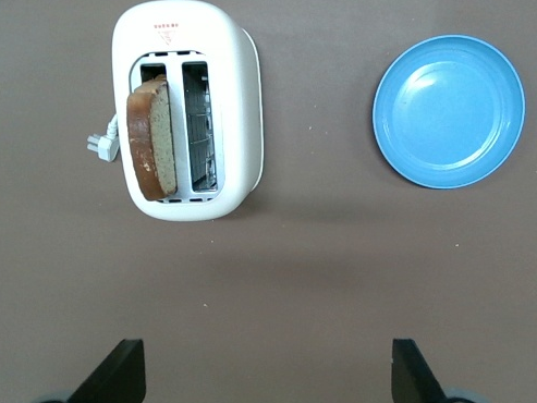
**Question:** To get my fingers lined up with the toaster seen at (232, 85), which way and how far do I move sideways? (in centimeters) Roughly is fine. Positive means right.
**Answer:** -5

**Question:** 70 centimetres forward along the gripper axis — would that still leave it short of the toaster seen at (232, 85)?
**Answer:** No

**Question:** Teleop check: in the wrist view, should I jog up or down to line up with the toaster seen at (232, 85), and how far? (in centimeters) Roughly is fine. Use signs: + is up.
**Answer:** 14

